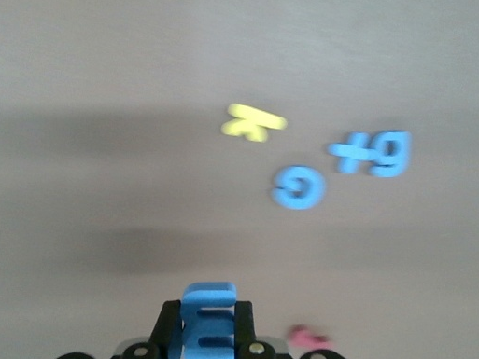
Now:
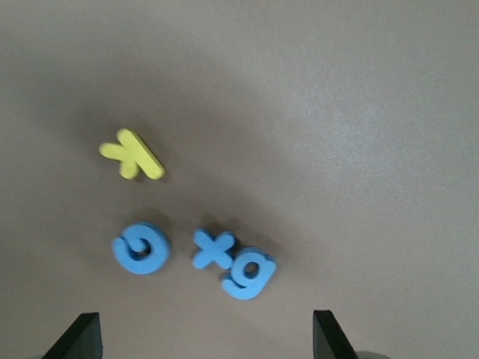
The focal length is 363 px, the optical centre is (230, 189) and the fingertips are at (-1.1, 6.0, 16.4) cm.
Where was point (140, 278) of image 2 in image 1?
[308, 210]
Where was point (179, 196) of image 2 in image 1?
[303, 131]
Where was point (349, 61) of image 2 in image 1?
out of view
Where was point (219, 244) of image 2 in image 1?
[356, 144]
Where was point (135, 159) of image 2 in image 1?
[257, 121]
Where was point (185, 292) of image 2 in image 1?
[349, 199]
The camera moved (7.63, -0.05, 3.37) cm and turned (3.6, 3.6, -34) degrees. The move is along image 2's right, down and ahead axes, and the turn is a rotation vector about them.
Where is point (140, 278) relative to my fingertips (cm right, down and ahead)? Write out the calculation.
In image 1: (308, 210)
Lens distortion: small
Corrected for the turn = (308, 210) rotated by (-3.6, -3.6, 34) degrees = (255, 265)
Parallax in x = 255 - 140 = 115 px
Pixels from centre = 255 - 230 = 25 px
Depth = (focal length × move right - pixels from centre × move ahead) / parallax = (363 × 7.63 - 25 × 3.37) / 115 = (2769.69 - 84.25) / 115 = 2685.44 / 115 = 23.4 cm
Right of the camera = (x - centre x) × depth / focal length = (140 - 230) × 23.4 / 363 = -5.8 cm
Down from the camera = (y - centre y) × depth / focal length = (278 - 189) × 23.4 / 363 = 5.7 cm
From the fingertips = (right, down, depth) - fingertips = (-5.8, 5.7, 23.4) - (-1.1, 6.0, 16.4) = (-4.7, -0.3, 7.0) cm
Between the fingers? no
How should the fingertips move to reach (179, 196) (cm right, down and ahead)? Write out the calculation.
In image 1: (303, 131)
Lens distortion: small
Corrected for the turn = (303, 131) rotated by (-3.6, -3.6, 34) degrees = (294, 197)
Parallax in x = 294 - 179 = 115 px
Pixels from centre = 294 - 230 = 64 px
Depth = (focal length × move right - pixels from centre × move ahead) / parallax = (363 × 7.63 - 64 × 3.37) / 115 = (2769.69 - 215.68) / 115 = 2554.01 / 115 = 22.2 cm
Right of the camera = (x - centre x) × depth / focal length = (179 - 230) × 22.2 / 363 = -3.1 cm
Down from the camera = (y - centre y) × depth / focal length = (196 - 189) × 22.2 / 363 = 0.4 cm
From the fingertips = (right, down, depth) - fingertips = (-3.1, 0.4, 22.2) - (-1.1, 6.0, 16.4) = (-2.0, -5.6, 5.8) cm
Between the fingers? no
